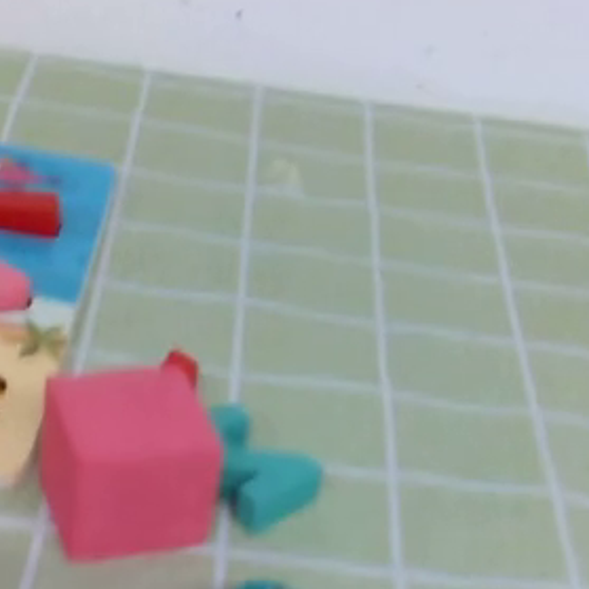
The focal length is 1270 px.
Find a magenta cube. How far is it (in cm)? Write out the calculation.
Position in the image: (129, 446)
Opposite edges: (122, 369), (140, 552)
Size in pixels = √((140 - 122)² + (552 - 369)²) = 184 px
Real size ≈ 4.8 cm
Distance from the camera = focal length × real size / size in pixels = 1270 × 4.8 / 184 = 33.1 cm
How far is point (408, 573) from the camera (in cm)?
34.7
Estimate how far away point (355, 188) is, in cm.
51.5
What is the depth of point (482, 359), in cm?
43.6
